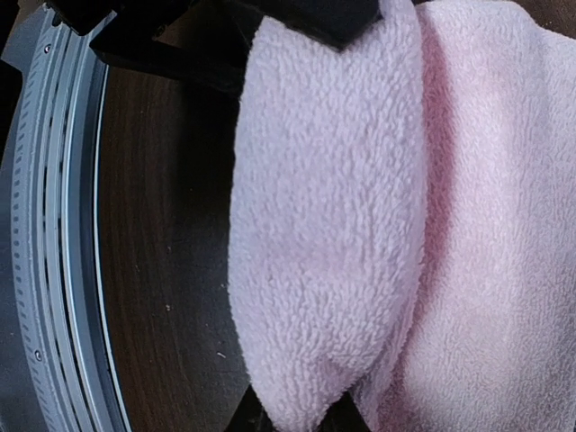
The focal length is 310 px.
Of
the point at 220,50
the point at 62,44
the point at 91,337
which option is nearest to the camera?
the point at 220,50

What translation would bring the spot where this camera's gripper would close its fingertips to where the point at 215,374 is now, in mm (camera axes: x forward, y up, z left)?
(27, -16, 36)

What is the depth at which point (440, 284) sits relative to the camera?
8.1 cm

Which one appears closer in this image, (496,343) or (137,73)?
(496,343)

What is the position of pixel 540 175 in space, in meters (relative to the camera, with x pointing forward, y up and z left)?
(0.071, 0.012, -0.075)

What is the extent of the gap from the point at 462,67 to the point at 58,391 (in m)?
0.335

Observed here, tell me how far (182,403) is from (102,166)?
0.448ft

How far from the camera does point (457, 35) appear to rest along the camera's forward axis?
7.7 cm

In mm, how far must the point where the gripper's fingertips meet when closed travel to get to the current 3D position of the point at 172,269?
73

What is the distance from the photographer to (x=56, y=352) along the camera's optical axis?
17.3cm

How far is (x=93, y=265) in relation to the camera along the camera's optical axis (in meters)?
0.168

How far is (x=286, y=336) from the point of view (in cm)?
5.9

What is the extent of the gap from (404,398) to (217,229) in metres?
0.093

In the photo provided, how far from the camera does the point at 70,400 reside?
0.557 ft

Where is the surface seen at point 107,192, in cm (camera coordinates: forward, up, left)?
(14.8, 1.2, 10.2)

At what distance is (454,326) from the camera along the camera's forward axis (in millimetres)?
79

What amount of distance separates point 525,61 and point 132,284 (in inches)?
7.51

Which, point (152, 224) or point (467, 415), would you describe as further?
point (152, 224)

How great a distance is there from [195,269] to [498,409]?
12.8cm

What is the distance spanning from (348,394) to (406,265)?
0.130 feet

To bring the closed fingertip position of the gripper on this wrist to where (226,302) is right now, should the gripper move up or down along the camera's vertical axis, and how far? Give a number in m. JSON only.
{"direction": "up", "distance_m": 0.019}

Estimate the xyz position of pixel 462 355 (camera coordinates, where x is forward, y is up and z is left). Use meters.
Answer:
(0.077, -0.044, -0.052)

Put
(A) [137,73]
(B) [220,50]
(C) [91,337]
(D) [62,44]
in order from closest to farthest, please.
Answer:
(B) [220,50]
(A) [137,73]
(C) [91,337]
(D) [62,44]

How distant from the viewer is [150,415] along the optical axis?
13.5cm

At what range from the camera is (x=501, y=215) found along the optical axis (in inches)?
3.01

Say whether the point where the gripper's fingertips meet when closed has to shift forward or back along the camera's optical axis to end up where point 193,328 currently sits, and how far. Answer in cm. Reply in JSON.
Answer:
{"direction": "forward", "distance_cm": 3.1}

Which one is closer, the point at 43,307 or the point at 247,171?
the point at 247,171
